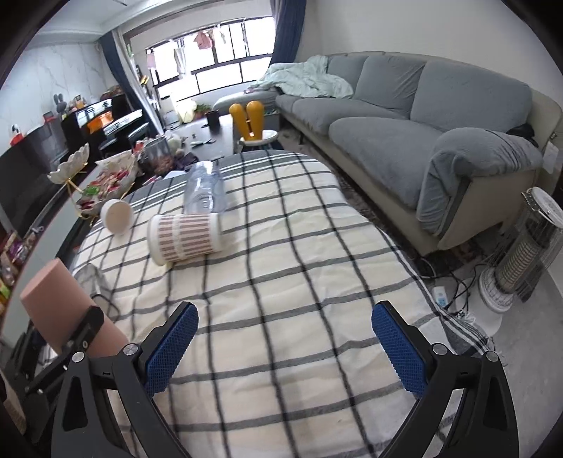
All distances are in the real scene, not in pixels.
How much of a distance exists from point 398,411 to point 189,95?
512.0cm

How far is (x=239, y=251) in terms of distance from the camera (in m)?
0.28

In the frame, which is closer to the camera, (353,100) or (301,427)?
(301,427)

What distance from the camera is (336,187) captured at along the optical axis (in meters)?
0.36

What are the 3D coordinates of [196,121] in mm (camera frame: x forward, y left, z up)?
(3576, 1747, 2418)

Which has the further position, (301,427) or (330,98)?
(330,98)

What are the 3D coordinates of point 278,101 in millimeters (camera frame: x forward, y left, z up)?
(1884, 59, 1445)

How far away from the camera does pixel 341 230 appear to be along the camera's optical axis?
28.7cm

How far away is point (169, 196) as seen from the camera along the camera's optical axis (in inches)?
16.40

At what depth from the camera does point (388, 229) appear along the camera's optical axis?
3.060 feet

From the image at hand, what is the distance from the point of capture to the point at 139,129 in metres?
2.09

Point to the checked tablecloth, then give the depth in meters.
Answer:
[299,246], 0.276 meters

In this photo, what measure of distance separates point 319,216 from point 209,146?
2.698 ft

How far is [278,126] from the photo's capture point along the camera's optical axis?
6.850ft

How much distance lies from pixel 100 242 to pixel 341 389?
507 mm

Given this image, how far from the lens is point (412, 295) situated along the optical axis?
20.4cm

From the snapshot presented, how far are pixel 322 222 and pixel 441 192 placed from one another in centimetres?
37.8

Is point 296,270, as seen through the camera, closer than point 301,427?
No
